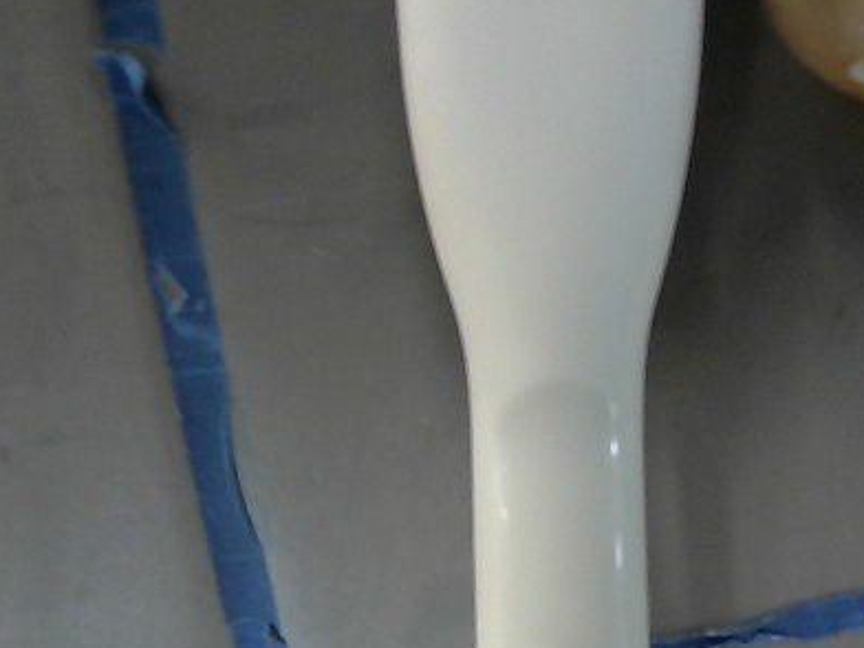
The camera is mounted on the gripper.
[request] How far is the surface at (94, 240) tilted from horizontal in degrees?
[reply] 0°.
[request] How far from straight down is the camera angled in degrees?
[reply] 9°.
